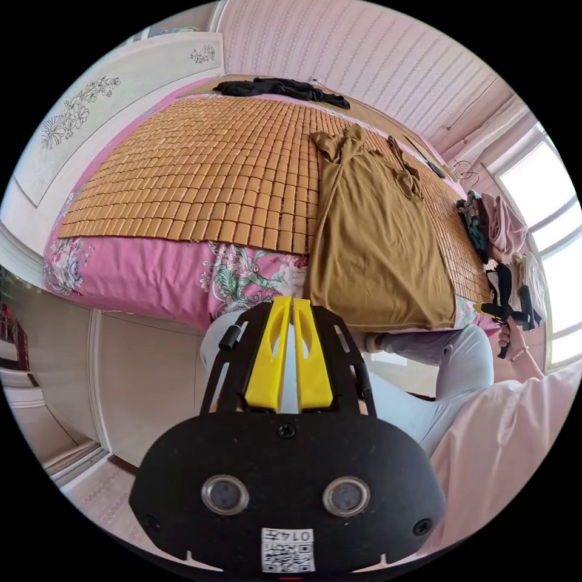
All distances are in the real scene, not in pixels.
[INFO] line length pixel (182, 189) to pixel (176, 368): 78.7 cm
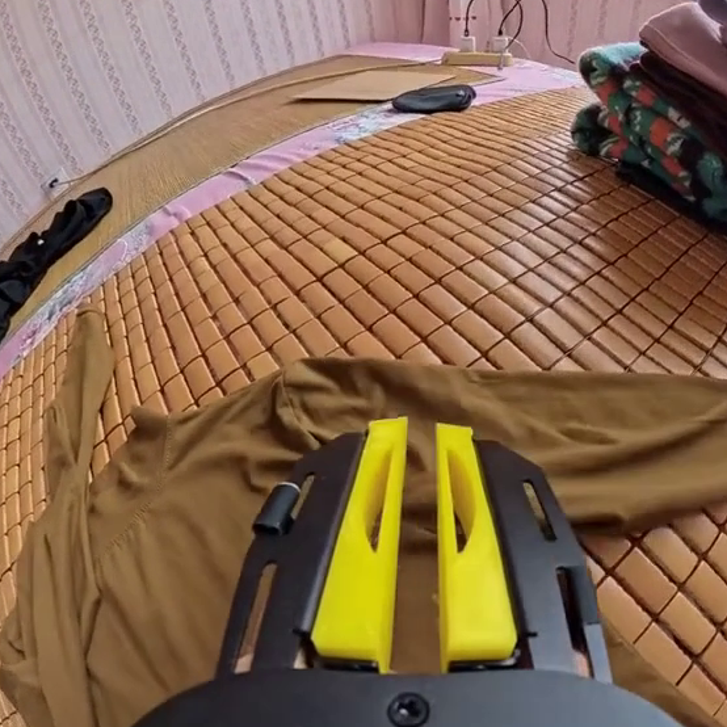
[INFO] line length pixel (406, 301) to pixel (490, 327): 7.3 cm
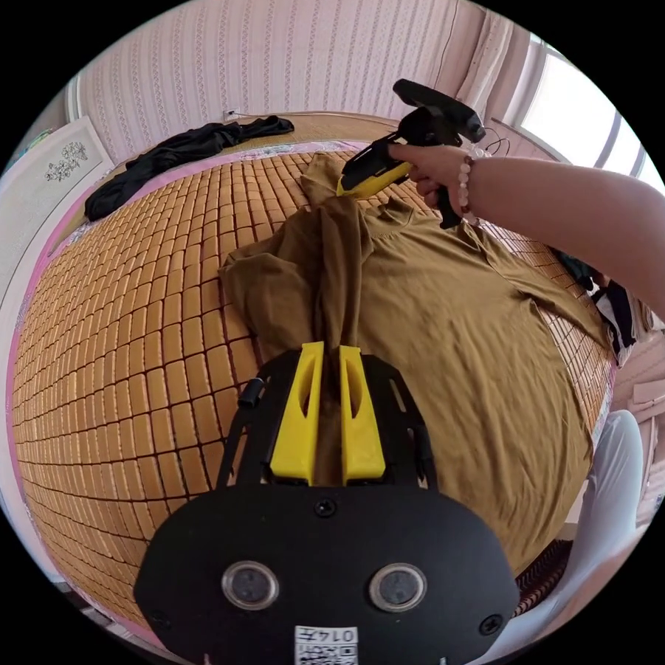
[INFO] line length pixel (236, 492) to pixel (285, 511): 1.5 cm
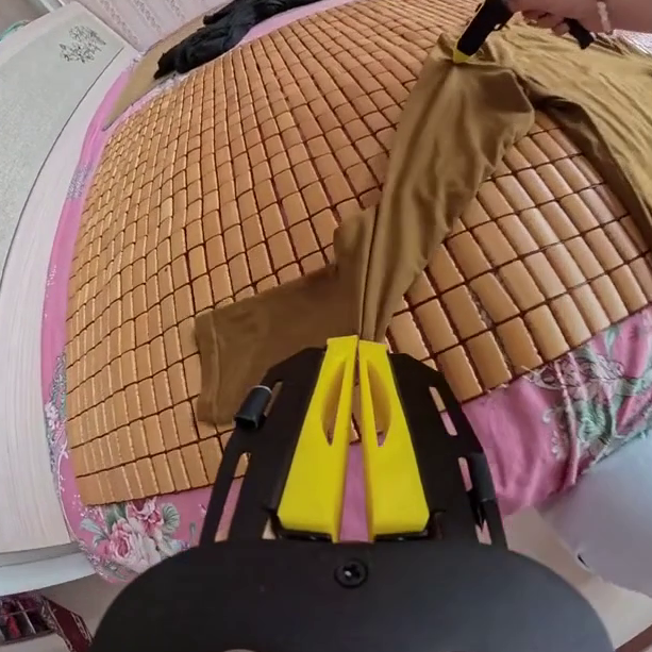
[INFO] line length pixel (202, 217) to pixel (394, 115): 28.0 cm
